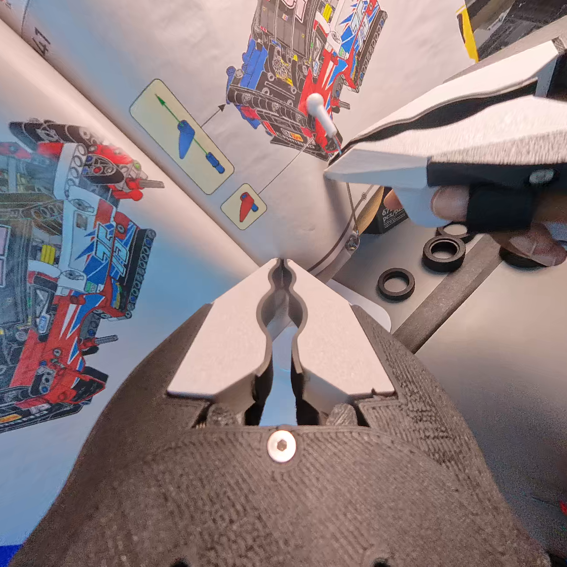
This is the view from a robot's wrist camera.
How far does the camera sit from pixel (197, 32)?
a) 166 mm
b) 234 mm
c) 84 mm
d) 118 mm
d
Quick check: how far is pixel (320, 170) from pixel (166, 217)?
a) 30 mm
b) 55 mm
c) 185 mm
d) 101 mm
d
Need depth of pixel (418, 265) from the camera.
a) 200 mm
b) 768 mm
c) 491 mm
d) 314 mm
d
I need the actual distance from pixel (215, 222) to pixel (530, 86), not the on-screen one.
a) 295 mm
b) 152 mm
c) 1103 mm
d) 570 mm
b
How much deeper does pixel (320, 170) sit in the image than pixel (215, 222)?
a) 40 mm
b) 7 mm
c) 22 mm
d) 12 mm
c
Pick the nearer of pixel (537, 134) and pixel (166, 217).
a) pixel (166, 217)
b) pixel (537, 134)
b
